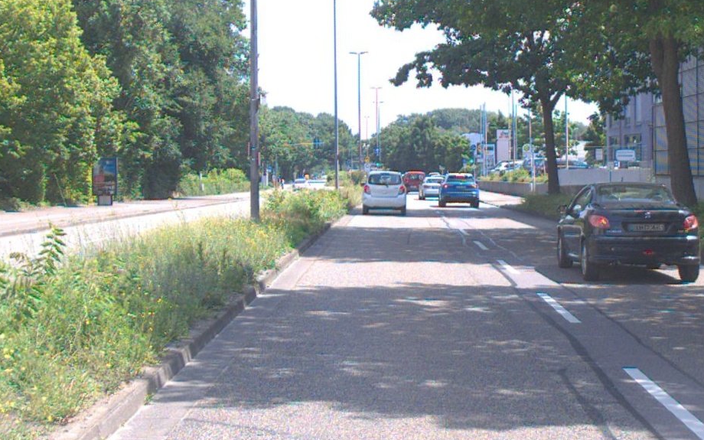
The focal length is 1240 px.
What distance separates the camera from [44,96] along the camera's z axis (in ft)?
168

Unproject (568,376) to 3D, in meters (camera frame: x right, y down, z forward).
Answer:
(1.74, 1.19, 9.94)

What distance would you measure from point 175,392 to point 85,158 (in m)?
51.8

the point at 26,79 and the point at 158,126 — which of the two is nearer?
the point at 26,79

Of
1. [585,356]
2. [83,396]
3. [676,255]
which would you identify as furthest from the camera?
[676,255]

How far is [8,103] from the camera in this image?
48.1m

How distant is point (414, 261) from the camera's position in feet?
75.3

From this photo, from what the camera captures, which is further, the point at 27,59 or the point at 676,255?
the point at 27,59

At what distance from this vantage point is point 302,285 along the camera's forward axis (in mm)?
17513

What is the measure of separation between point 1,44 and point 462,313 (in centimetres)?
3930

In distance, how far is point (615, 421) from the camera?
8164 mm

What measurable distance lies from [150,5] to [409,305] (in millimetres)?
58077

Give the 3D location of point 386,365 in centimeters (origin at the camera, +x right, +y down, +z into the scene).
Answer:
(29, 115, 1033)

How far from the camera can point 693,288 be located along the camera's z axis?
17.1 meters

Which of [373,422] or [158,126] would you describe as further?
[158,126]

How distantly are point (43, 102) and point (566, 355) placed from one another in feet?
141

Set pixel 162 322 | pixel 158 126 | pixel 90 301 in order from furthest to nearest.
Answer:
pixel 158 126 → pixel 162 322 → pixel 90 301

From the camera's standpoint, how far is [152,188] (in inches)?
3156

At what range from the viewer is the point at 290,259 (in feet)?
68.4

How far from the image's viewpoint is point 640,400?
29.4 feet

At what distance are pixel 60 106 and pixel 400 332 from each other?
133 ft

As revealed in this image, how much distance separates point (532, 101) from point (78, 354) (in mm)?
41338

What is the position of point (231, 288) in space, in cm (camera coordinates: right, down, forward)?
(-135, 73, 1403)
